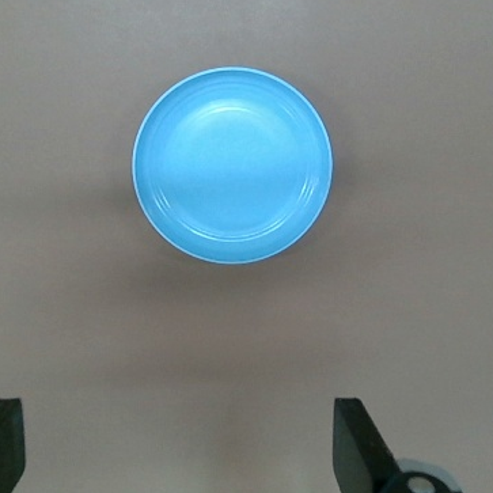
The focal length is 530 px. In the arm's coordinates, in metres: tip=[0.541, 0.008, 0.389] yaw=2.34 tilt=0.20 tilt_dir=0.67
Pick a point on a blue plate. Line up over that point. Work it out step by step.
Blue plate: at (231, 150)
Where the gripper would land: (210, 164)
Error right in the image ≈ 0.022 m
Error up in the image ≈ 0.014 m
Image right, in the arm's axes = (cos(yaw), sin(yaw)) = (cos(2.34), sin(2.34)) = (-0.696, 0.718)
Image up, in the arm's axes = (-sin(yaw), cos(yaw)) = (-0.718, -0.696)
Move = error right · image right + error up · image up = 0.022 · (-0.696, 0.718) + 0.014 · (-0.718, -0.696) = (-0.025, 0.006) m
Goal = tip + move = (0.541, 0.008) + (-0.025, 0.006) = (0.516, 0.014) m
Distance to move = √((-0.025)² + 0.006²) = 0.026 m
Lined up before the move (within 0.02 m)? 0.026 ≥ 0.02, so no
